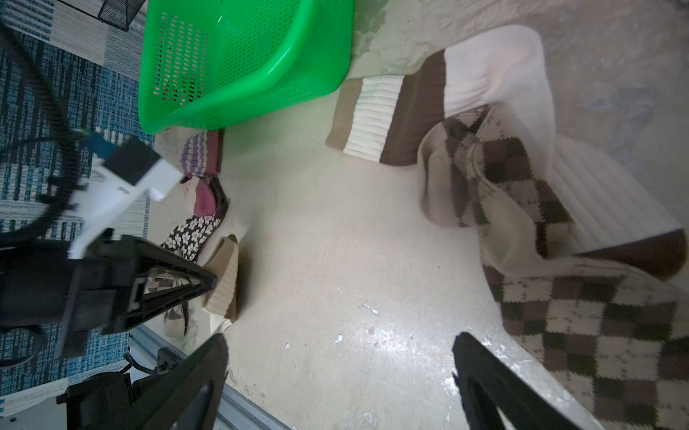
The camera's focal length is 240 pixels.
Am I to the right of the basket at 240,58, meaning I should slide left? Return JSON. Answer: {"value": true}
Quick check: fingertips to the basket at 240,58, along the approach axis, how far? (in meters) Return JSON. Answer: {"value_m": 0.39}
